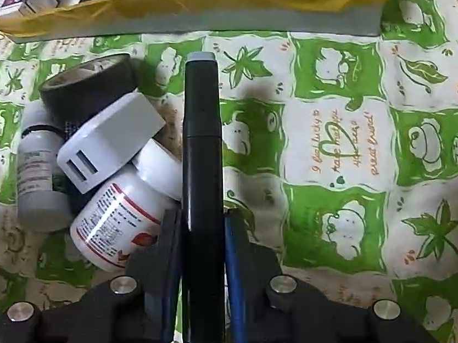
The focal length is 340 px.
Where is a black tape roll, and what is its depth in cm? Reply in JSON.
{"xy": [89, 85], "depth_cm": 17.3}
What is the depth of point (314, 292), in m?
0.08
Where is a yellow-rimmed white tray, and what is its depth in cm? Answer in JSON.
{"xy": [183, 3], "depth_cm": 16.9}
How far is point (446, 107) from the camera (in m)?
0.13
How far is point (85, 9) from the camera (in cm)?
19.3
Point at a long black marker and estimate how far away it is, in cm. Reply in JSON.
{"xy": [202, 157], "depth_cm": 12.0}
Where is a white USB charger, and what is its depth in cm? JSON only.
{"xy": [109, 151], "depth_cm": 14.0}
